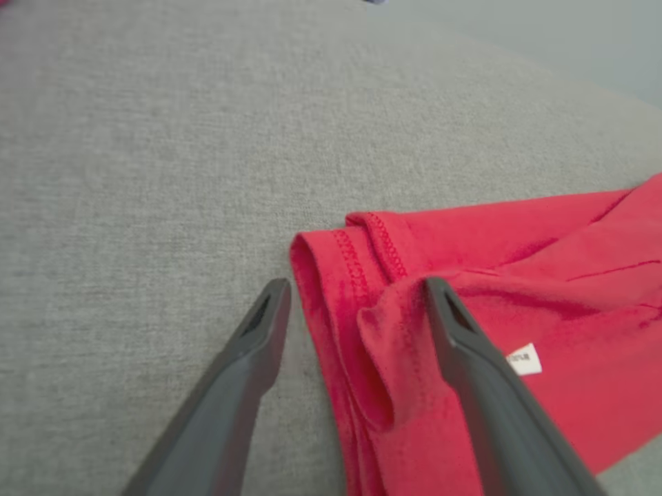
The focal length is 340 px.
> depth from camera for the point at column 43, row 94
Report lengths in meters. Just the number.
0.146
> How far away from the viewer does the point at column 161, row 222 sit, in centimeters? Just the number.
12.9
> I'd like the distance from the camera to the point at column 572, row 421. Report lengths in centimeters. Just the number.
12.8
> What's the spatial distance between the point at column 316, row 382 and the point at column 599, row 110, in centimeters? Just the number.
38.4
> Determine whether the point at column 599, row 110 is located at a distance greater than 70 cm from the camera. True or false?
False
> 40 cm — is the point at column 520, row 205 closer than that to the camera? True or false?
True
